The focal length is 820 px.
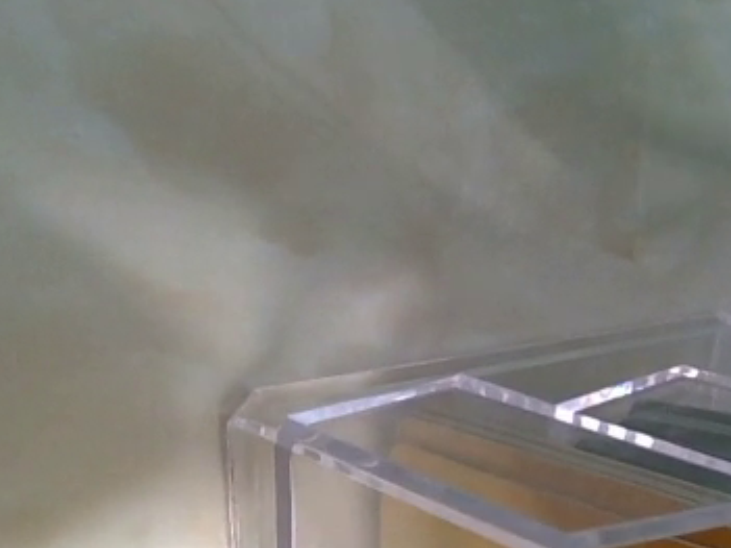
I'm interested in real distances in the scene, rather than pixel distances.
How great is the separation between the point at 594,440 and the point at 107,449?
0.060 meters

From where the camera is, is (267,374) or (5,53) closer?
(5,53)

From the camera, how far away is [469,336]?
12.3cm

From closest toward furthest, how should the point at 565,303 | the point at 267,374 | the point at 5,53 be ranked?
the point at 5,53 → the point at 267,374 → the point at 565,303

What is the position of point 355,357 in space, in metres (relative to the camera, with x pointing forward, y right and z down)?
(0.115, -0.001, 0.012)

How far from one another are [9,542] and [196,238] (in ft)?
0.138

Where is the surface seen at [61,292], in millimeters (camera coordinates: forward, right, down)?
(96, -34, 2)

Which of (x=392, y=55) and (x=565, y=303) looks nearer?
(x=392, y=55)

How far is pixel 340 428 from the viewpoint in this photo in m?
0.111

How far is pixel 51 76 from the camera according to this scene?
0.092 metres

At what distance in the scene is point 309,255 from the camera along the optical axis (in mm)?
109

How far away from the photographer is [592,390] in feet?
0.422

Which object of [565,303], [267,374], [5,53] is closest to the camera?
[5,53]

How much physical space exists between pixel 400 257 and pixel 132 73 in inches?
1.61

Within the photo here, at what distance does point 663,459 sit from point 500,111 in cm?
5.3

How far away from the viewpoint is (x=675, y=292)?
0.141 metres

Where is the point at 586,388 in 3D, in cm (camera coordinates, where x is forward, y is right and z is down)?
(12.8, 3.6, 1.8)

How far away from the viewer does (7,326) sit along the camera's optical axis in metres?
0.095

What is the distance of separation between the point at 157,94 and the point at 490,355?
0.060m

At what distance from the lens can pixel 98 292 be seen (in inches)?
3.87

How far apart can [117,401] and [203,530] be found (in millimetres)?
22

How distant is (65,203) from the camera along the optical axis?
0.095 m
